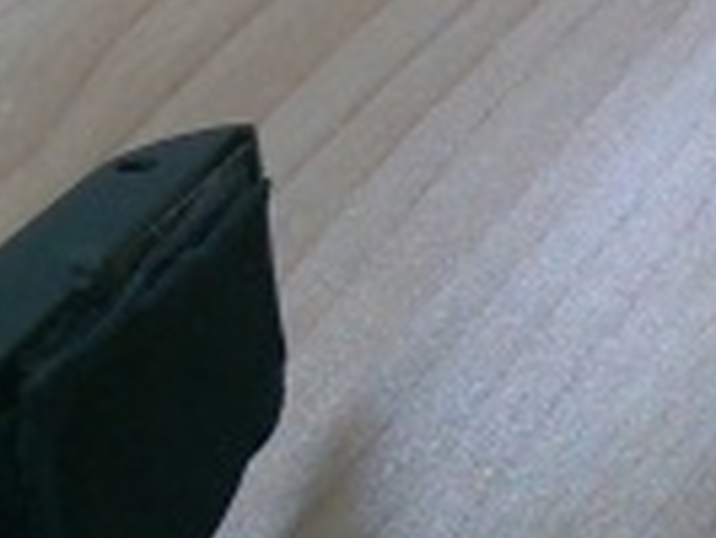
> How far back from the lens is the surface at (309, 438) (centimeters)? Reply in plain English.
The photo places the surface at (309, 438) at a depth of 12.6 cm.
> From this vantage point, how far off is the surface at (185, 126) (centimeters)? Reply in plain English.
Seen from the camera, the surface at (185, 126) lies at a depth of 14.5 cm.
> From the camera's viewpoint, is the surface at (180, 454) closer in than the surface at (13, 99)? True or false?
true
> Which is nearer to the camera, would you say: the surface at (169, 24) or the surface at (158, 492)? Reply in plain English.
Depth-wise, of the surface at (169, 24) and the surface at (158, 492), the nearer is the surface at (158, 492).
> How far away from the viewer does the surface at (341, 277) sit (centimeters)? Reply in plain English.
Looking through the camera, the surface at (341, 277) is about 13.3 cm away.
